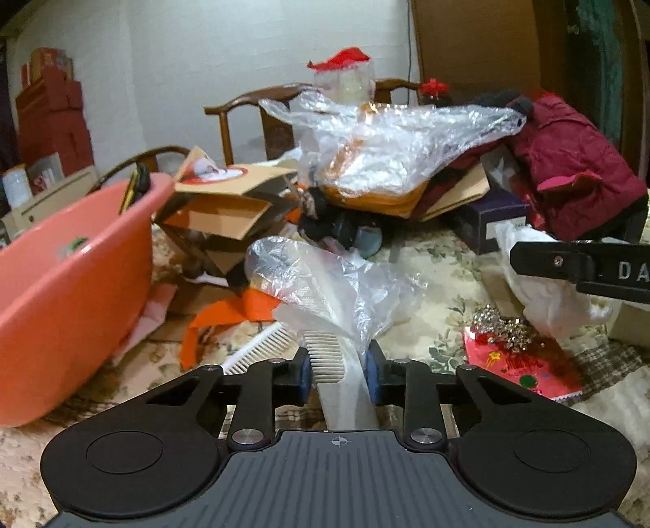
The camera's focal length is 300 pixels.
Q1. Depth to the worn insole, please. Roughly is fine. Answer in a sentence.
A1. I don't see any worn insole in this image.

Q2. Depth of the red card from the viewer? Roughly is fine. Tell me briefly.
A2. 15 cm, roughly.

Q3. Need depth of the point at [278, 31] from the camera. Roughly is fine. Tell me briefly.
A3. About 105 cm.

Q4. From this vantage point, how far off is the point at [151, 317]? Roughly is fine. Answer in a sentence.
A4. Its depth is about 22 cm.

